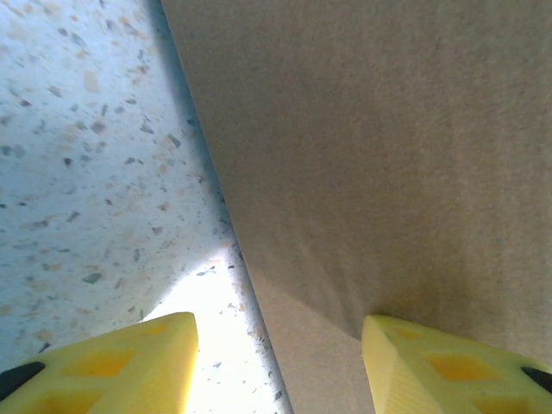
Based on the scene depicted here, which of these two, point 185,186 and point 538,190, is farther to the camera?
point 185,186

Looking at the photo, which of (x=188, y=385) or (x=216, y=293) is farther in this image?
(x=216, y=293)

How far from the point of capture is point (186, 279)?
0.11 meters

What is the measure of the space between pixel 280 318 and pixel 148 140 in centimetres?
7.3

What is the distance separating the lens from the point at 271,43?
7.9 centimetres

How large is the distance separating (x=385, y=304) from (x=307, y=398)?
6.4 centimetres

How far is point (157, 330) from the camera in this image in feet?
0.26

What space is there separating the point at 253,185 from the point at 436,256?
0.05 metres

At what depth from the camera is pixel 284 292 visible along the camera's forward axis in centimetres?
11.1

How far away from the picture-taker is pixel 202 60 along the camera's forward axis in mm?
92

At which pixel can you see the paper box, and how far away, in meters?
(388, 154), 0.073 meters

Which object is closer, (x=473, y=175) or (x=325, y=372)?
(x=473, y=175)

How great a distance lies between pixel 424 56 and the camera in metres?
0.06

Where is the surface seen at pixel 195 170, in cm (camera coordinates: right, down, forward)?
(-2.5, -1.1, 10.5)

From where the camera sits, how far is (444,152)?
0.07 m

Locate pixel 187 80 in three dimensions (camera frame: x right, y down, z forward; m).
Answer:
(-0.026, -0.037, 0.098)

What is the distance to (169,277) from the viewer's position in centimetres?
10.4

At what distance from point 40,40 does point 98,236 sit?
5.0 cm
